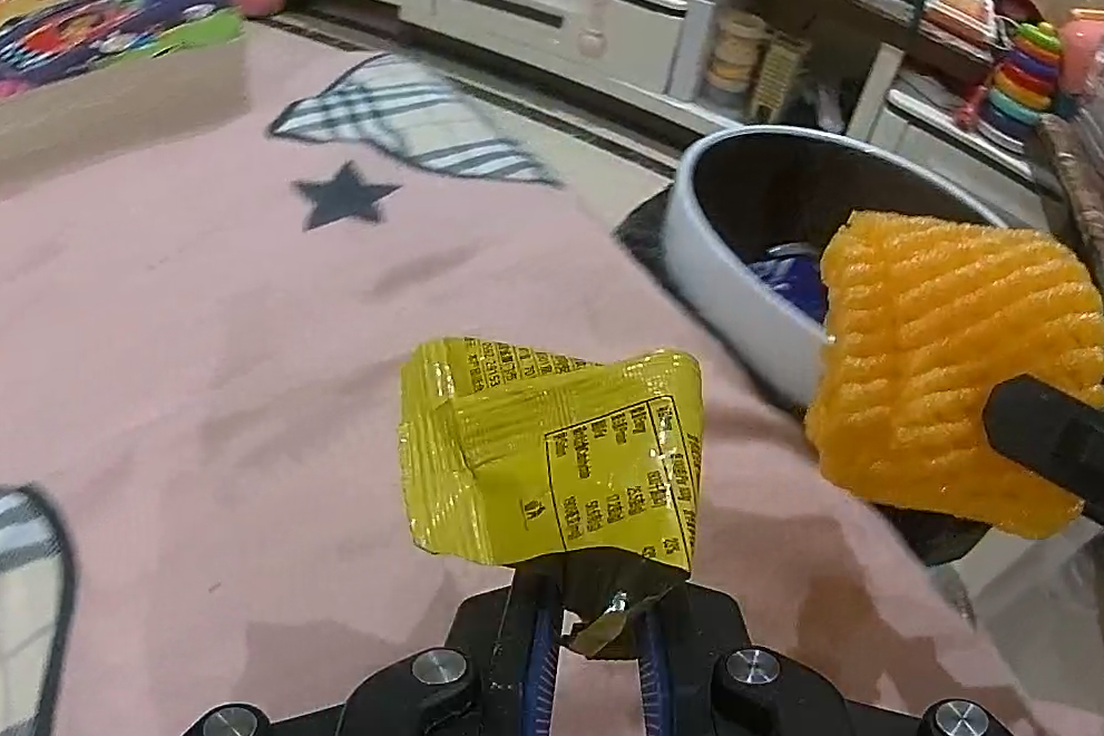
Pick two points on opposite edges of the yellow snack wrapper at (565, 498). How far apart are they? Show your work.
True size ≈ 4.6 cm
Opposite edges: (402, 487), (697, 507)
Size in the image = √((697 − 402)² + (507 − 487)²) = 296 px
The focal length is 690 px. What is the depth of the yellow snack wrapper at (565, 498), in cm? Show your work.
Distance from the camera = focal length × true size / size in the image = 690 × 4.6 / 296 = 10.7 cm
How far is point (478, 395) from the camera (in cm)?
11.3
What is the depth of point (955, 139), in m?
1.031
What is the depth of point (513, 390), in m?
0.112
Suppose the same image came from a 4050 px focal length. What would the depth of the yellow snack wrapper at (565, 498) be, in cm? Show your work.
Distance from the camera = focal length × true size / size in the image = 4050 × 4.6 / 296 = 62.9 cm
